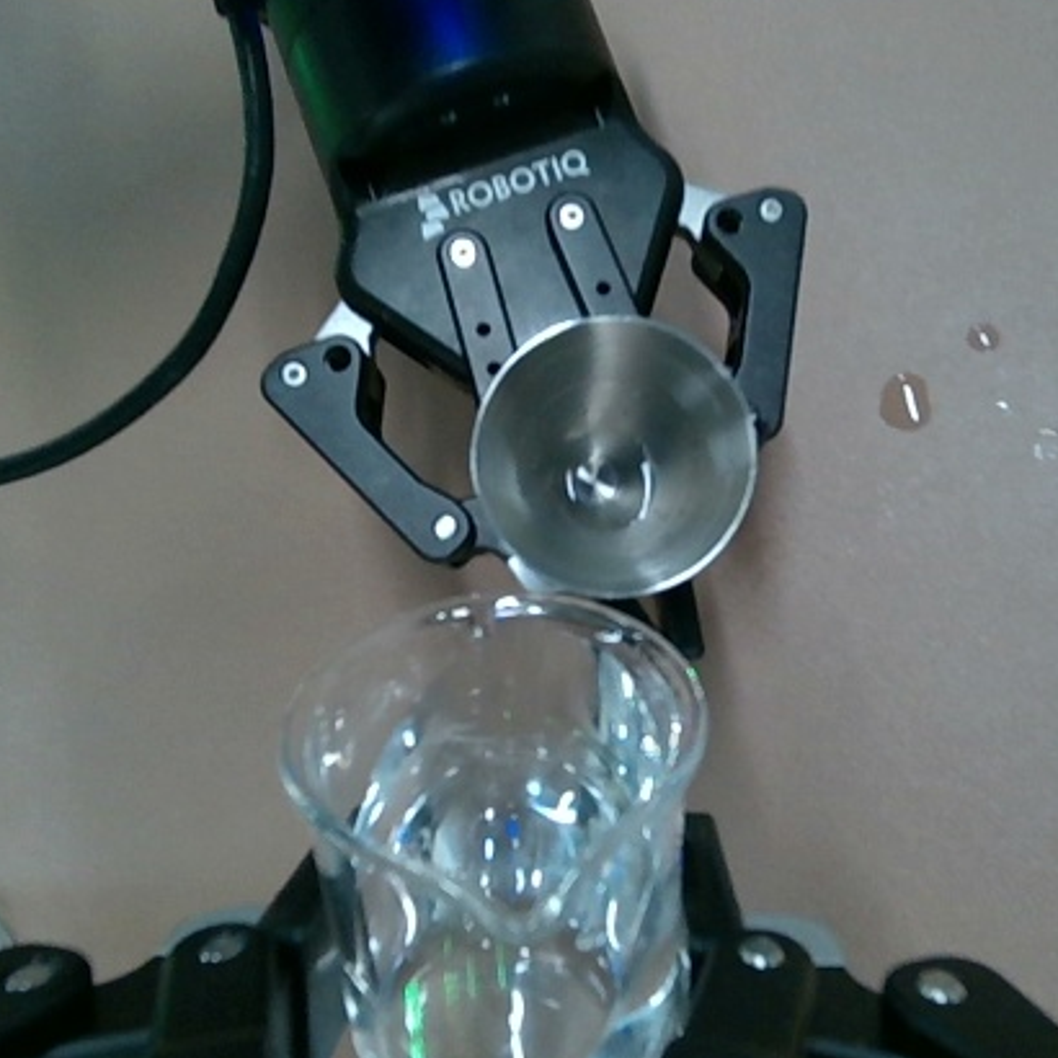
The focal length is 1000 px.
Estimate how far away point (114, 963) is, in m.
0.328
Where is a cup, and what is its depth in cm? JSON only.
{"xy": [494, 757], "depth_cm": 13.6}
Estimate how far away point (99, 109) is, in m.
0.406
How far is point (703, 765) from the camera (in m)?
0.292
